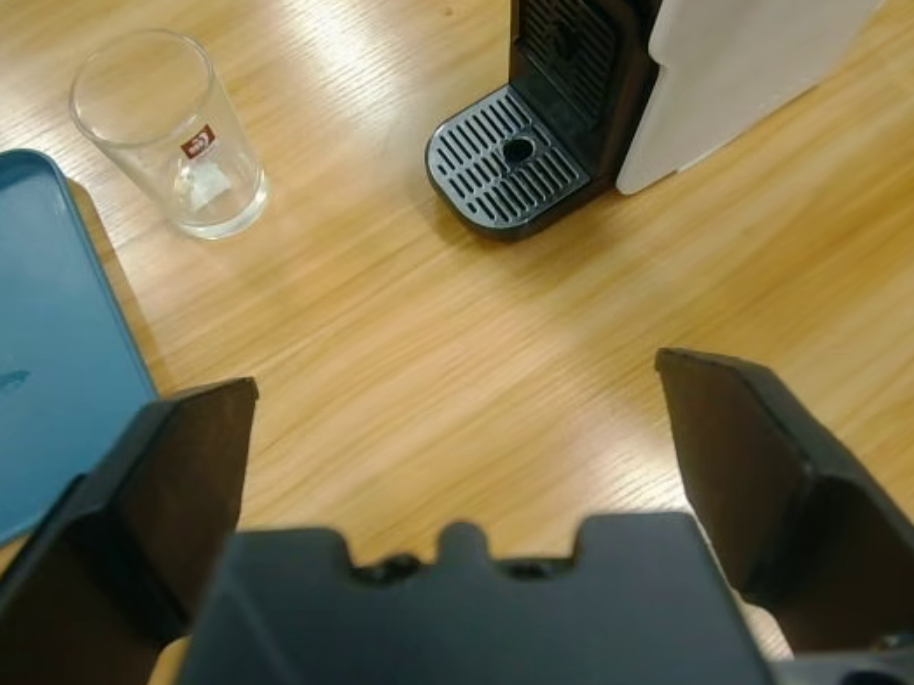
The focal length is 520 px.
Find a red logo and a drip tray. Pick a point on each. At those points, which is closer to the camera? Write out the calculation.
Red logo: at (198, 145), depth ≈ 25.8 cm
Drip tray: at (498, 165), depth ≈ 30.5 cm
Compare the depths: 25.8 < 30.5
Answer: red logo
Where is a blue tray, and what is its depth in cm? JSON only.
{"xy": [16, 373], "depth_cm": 30.6}
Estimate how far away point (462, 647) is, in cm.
4.7
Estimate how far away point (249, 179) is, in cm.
30.4
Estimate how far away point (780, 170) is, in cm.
32.9
